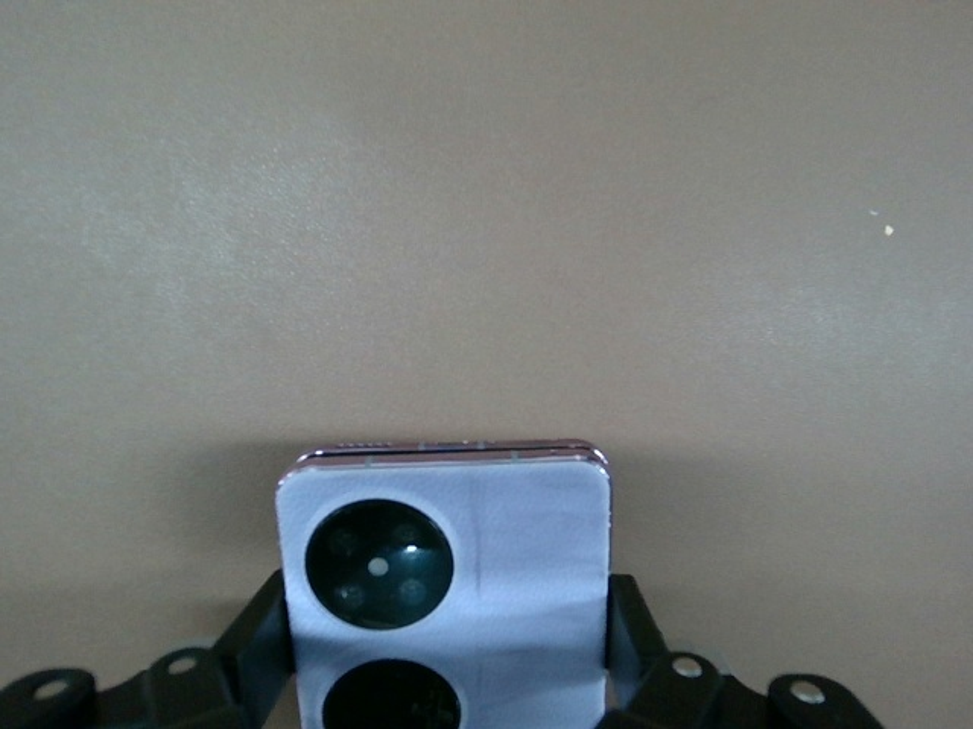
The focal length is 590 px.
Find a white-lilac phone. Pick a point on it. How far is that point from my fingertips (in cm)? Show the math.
Where the fingertips would meet: at (454, 593), depth ≈ 16.4 cm
White-lilac phone: at (449, 583), depth ≈ 13.2 cm
Ahead = object depth - fingertip depth = 13.2 - 16.4 = -3.2 cm
Right of the fingertips ≈ 0.1 cm
Down from the fingertips ≈ -1.5 cm
Straight-line distance = √(ahead² + right² + down²) = √((-3.2)² + 0.1² + (-1.5)²) = 3.5 cm
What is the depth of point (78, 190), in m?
0.158
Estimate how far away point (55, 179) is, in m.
0.157
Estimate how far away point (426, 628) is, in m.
0.134
